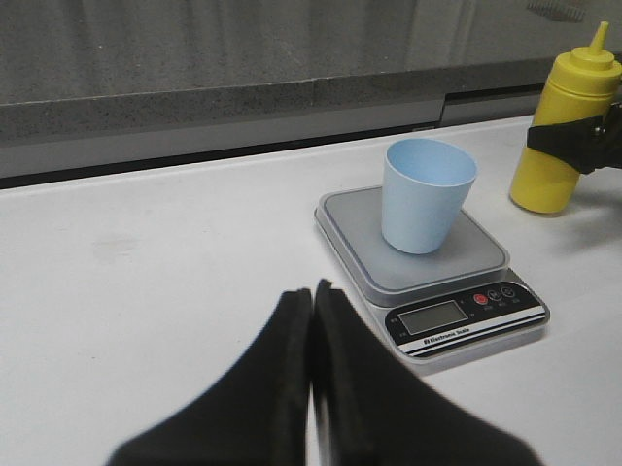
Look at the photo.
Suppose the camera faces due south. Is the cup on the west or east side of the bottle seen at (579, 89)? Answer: east
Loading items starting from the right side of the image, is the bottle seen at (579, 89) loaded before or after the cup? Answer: before
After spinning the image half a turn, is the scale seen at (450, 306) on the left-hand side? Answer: yes
